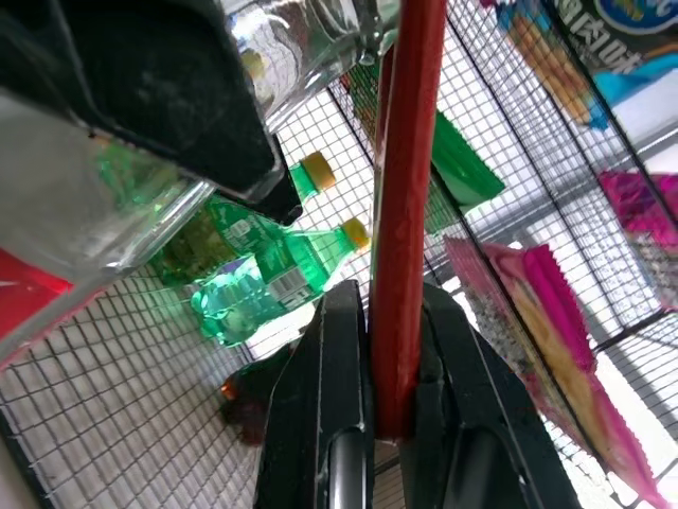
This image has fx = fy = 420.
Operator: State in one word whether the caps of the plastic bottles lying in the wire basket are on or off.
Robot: On
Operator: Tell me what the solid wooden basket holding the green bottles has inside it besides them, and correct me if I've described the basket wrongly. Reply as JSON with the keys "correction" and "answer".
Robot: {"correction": "The basket is made of dark wire mesh, not solid wood.", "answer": "A dark bottle-like object with a reddish-orange end is also there."}
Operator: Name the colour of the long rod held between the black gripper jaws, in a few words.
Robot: Red
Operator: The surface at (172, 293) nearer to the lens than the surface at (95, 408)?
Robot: No
